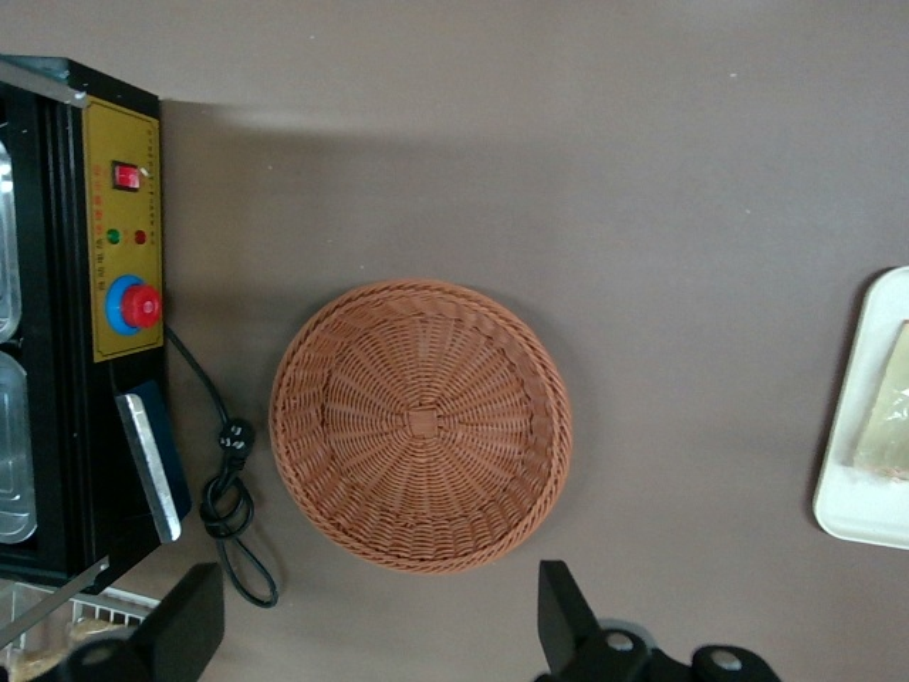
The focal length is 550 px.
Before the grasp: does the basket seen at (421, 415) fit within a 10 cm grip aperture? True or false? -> false
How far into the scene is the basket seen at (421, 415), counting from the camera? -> about 56.9 cm
